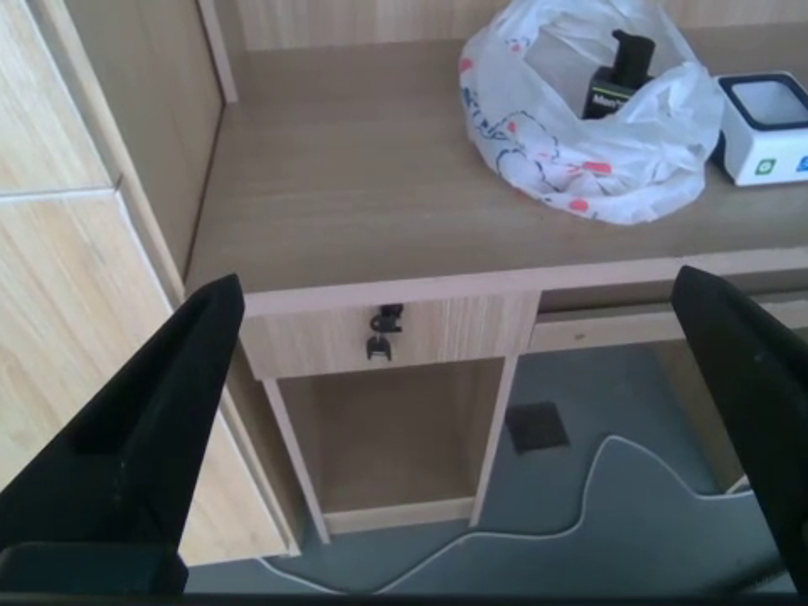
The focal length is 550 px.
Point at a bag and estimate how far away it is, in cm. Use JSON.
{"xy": [611, 169], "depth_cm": 49.0}
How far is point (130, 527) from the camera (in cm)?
8.1
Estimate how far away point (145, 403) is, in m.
0.094
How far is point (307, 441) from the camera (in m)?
0.812
